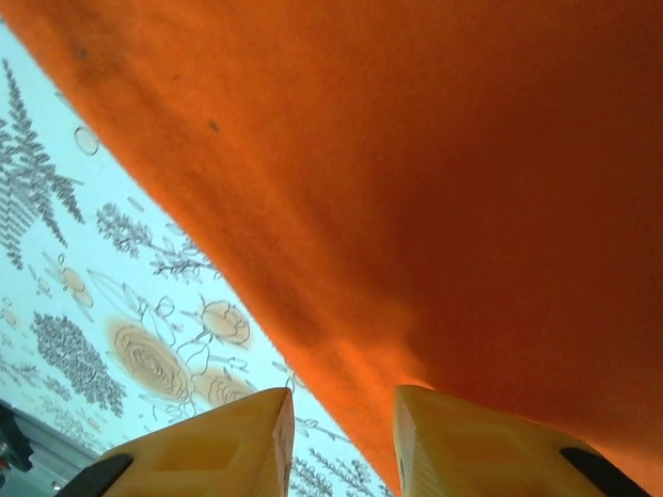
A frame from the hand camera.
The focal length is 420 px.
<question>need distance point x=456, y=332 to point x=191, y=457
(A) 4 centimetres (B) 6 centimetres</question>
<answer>B</answer>
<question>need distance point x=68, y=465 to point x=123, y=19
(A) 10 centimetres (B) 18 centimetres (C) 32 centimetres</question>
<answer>C</answer>
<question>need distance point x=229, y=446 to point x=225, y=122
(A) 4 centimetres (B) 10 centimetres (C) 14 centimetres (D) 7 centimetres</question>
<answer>D</answer>
